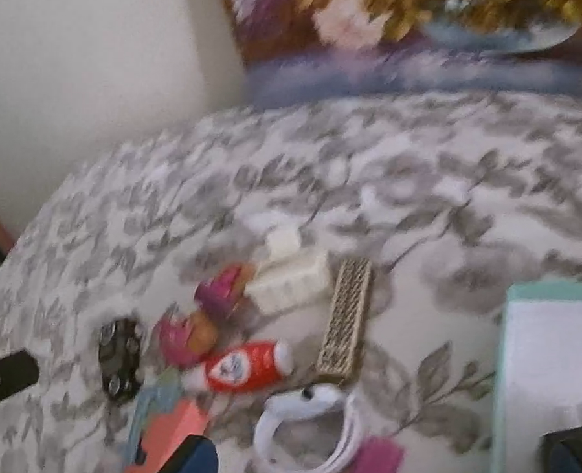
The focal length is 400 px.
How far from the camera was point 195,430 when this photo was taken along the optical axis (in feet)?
0.699

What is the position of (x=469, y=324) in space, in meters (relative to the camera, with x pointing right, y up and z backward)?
(0.101, -0.048, -0.206)

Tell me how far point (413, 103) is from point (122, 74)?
0.523 metres

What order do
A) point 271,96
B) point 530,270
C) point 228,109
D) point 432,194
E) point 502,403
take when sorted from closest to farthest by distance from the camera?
point 502,403 → point 530,270 → point 432,194 → point 271,96 → point 228,109

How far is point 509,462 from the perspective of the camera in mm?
143

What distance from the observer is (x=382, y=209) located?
0.976ft

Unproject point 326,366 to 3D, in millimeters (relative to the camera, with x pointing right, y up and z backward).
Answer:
(19, -71, -210)

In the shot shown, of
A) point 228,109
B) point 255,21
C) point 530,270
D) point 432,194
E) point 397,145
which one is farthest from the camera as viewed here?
point 228,109

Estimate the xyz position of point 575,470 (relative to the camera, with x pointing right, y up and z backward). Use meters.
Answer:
(0.068, -0.056, -0.066)

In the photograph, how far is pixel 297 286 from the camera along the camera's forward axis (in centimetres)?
25.1

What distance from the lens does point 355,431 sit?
6.81 inches

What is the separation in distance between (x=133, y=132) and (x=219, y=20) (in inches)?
11.87

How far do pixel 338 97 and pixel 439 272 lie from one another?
0.995 ft

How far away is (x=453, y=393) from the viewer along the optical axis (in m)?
0.183

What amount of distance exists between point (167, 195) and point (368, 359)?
1.094 ft

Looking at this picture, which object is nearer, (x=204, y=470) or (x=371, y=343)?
(x=204, y=470)

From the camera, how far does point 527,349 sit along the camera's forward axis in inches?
7.02

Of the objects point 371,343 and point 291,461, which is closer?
point 291,461

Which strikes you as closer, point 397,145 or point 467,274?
point 467,274

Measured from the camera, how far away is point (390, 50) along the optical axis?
15.97 inches

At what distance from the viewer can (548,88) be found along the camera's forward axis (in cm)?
34.4

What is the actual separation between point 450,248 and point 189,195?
294mm

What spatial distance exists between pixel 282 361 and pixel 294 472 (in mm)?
67
